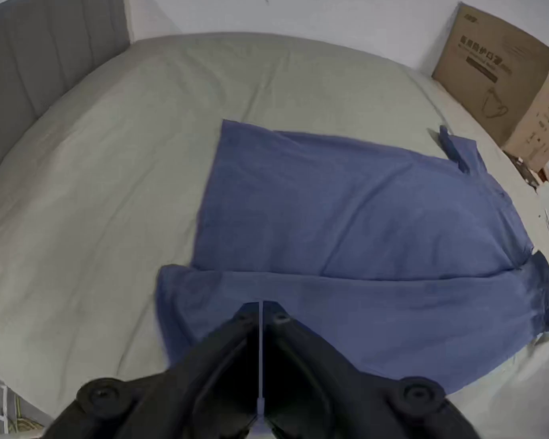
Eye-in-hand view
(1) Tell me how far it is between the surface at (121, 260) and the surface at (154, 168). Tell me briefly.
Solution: The distance of the surface at (121, 260) from the surface at (154, 168) is about 5.0 inches.
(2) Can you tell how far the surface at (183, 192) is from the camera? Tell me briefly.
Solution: Relative to the camera, the surface at (183, 192) sits at a depth of 9.5 inches.
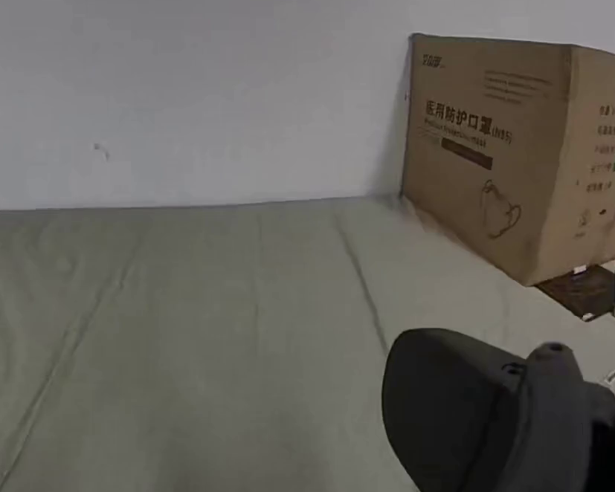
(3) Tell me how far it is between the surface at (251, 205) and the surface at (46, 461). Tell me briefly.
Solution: The distance of the surface at (251, 205) from the surface at (46, 461) is about 35.6 inches.
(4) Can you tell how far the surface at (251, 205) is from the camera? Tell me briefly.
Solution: Relative to the camera, the surface at (251, 205) sits at a depth of 47.8 inches.
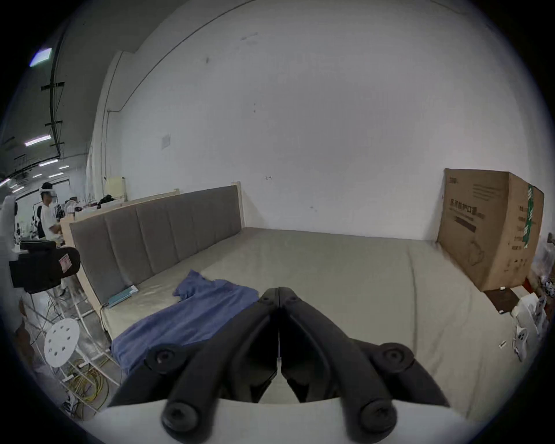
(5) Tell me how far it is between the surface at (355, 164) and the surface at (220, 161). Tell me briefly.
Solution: The distance of the surface at (355, 164) from the surface at (220, 161) is about 42.4 inches.
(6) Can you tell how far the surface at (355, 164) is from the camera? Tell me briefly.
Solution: Relative to the camera, the surface at (355, 164) sits at a depth of 36.5 inches.
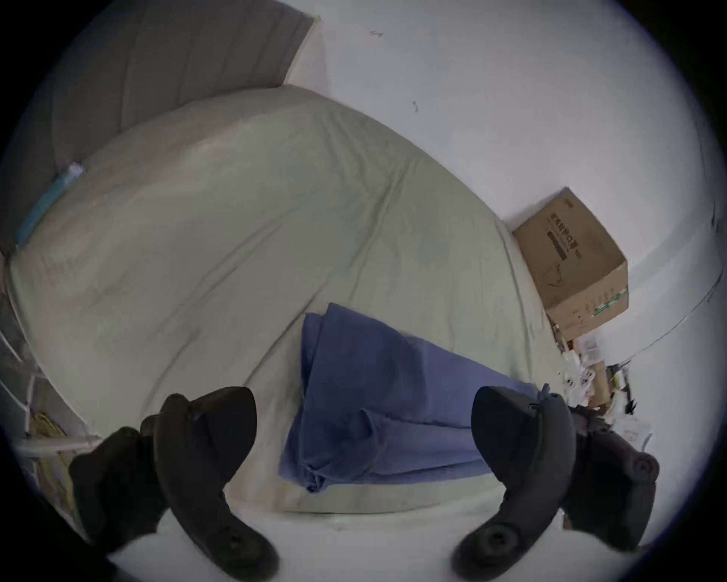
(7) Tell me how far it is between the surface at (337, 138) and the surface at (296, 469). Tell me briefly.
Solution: The distance of the surface at (337, 138) from the surface at (296, 469) is about 23.8 inches.
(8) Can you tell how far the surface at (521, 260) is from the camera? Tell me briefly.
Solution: Relative to the camera, the surface at (521, 260) sits at a depth of 34.5 inches.
